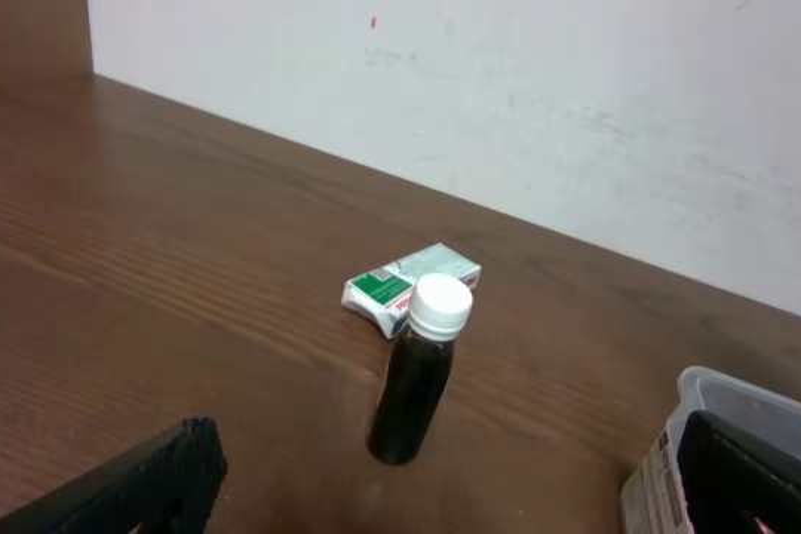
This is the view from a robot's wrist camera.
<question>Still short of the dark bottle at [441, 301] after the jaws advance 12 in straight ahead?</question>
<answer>No</answer>
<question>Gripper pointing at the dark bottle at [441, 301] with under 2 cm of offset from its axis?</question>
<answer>No</answer>
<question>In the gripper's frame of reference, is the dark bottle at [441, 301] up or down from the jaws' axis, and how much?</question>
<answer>Down 1.7 in</answer>
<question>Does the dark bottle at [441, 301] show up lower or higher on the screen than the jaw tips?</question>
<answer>Higher</answer>
